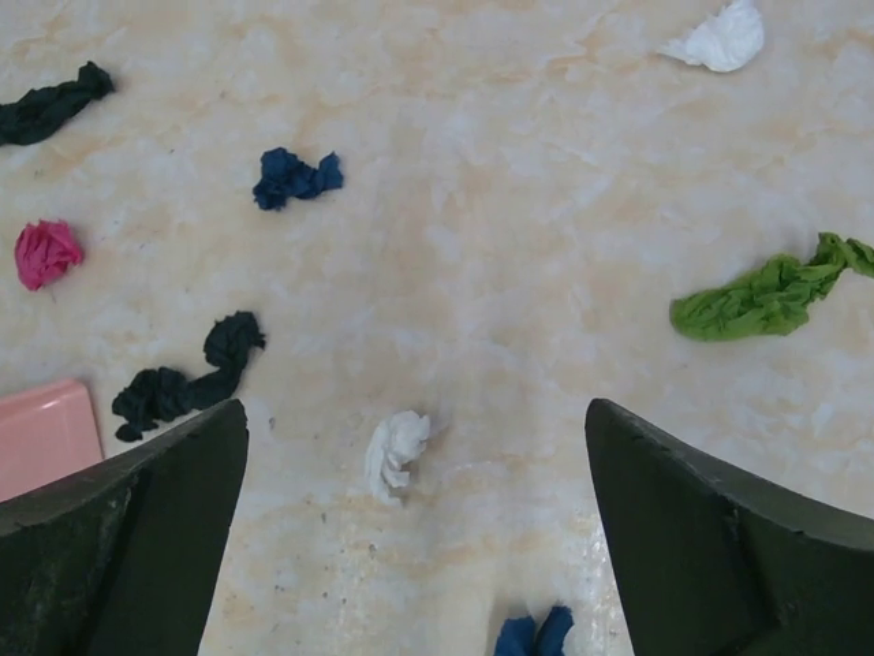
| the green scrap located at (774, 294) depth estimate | 29.1 cm |
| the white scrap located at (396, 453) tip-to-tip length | 4.4 cm |
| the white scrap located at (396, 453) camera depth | 28.6 cm |
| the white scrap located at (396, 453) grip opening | 2.3 cm |
